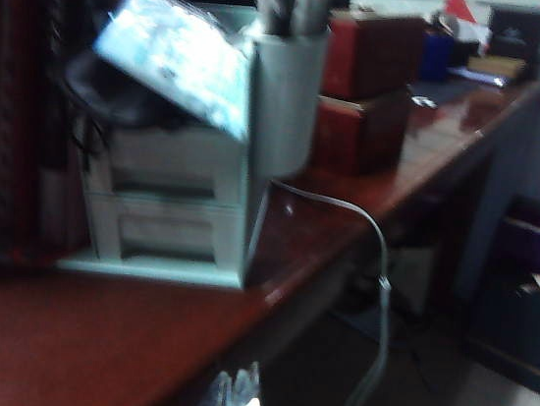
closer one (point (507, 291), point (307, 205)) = point (307, 205)
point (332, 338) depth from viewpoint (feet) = 4.2
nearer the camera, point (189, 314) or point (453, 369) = point (189, 314)
